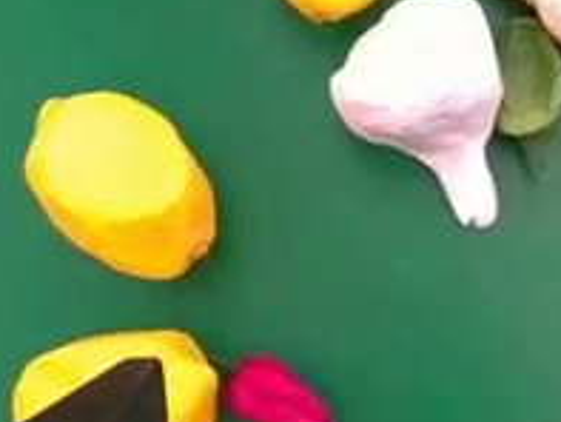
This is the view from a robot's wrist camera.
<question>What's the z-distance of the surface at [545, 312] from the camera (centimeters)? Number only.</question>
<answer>31.6</answer>
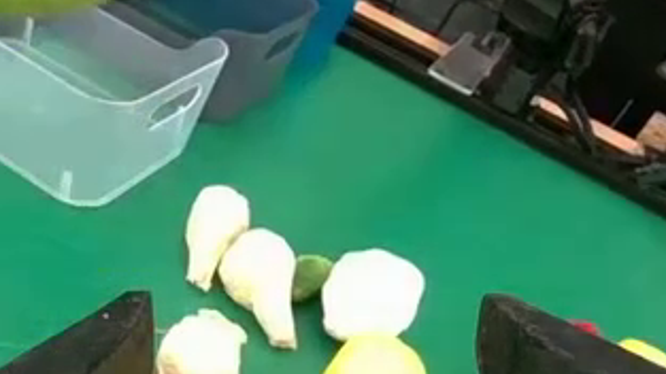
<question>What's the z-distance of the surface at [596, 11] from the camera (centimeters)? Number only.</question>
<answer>67.8</answer>
